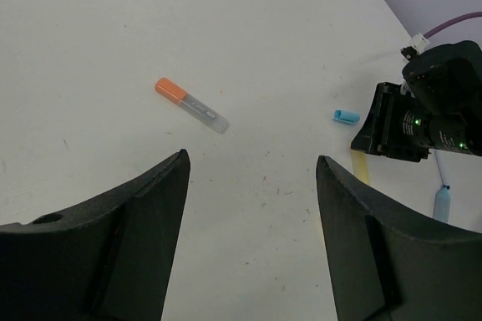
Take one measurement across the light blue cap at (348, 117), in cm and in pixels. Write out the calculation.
Real size ≈ 4.2 cm
Edges: (334, 114), (358, 119)
Size in the image = √((358 - 334)² + (119 - 114)²) = 25 px
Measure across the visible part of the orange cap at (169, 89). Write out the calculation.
Real size ≈ 4.4 cm
Edges: (157, 81), (182, 99)
Size in the image = √((182 - 157)² + (99 - 81)²) = 31 px
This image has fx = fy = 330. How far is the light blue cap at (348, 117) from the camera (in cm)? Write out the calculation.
Depth = focal length · real size / size in the image = 330 · 4.2 / 25 = 55.4 cm
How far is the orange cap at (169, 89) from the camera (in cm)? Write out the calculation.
Depth = focal length · real size / size in the image = 330 · 4.4 / 31 = 46.8 cm
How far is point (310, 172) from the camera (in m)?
0.50
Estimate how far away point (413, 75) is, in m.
0.33
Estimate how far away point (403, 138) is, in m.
0.43
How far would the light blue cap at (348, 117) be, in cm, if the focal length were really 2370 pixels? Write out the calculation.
Depth = focal length · real size / size in the image = 2370 · 4.2 / 25 = 398.2 cm
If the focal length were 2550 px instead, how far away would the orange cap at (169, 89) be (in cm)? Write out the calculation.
Depth = focal length · real size / size in the image = 2550 · 4.4 / 31 = 361.9 cm
